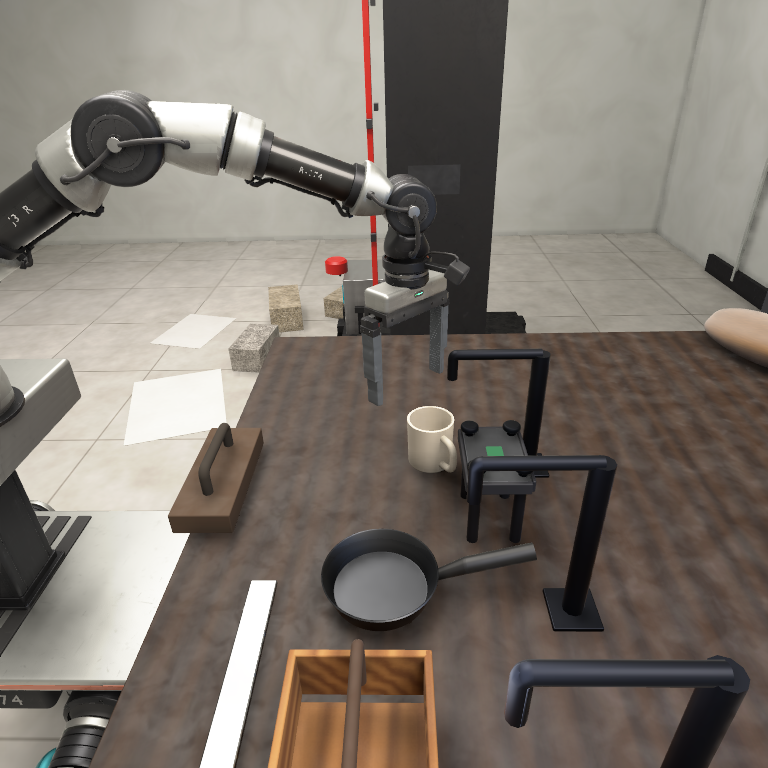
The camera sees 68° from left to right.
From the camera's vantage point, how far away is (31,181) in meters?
0.65

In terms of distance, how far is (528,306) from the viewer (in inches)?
136.99

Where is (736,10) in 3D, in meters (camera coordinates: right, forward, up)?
(2.245, 3.583, 2.379)

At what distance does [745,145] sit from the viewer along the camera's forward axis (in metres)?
3.51

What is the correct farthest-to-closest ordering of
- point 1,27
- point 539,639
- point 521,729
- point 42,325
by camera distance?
1. point 1,27
2. point 42,325
3. point 539,639
4. point 521,729

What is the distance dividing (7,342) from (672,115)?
191.15 inches

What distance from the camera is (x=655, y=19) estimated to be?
399.8cm

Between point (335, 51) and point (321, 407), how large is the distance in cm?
393.4

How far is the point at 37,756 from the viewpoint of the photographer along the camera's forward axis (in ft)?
4.26

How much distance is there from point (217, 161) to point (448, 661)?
0.64 m

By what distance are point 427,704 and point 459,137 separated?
1.74 m

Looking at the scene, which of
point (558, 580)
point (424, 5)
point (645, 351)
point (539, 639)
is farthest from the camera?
point (424, 5)

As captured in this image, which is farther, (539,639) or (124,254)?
(124,254)

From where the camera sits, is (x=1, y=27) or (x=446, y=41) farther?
(x=1, y=27)

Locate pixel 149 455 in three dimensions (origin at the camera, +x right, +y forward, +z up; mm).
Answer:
(-948, 2275, -289)

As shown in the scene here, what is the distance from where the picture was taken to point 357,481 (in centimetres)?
91.3

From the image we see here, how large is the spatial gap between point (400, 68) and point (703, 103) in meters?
3.31

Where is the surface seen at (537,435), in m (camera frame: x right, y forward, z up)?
(0.243, 0.890, -0.081)

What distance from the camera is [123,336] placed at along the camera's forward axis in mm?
3261

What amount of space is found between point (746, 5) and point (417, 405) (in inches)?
157.78

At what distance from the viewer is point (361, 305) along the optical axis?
270.8 centimetres

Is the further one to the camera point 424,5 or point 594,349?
point 424,5

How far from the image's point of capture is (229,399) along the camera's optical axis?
8.628ft
